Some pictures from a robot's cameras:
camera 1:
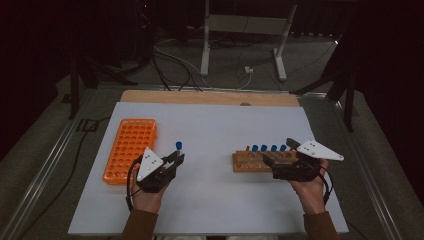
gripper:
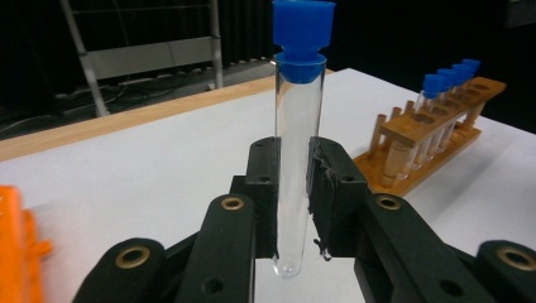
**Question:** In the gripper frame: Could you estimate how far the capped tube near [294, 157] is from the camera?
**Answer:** about 79 millimeters

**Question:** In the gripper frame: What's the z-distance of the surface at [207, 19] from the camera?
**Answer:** about 2044 millimeters

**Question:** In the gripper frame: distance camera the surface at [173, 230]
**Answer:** about 251 millimeters

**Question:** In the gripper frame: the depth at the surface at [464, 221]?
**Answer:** about 274 millimeters

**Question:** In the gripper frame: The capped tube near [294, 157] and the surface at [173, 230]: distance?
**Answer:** about 208 millimeters

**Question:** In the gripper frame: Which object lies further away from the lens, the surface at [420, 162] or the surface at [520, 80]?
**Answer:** the surface at [520, 80]

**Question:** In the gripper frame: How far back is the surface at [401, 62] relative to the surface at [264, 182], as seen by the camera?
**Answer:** about 988 millimeters

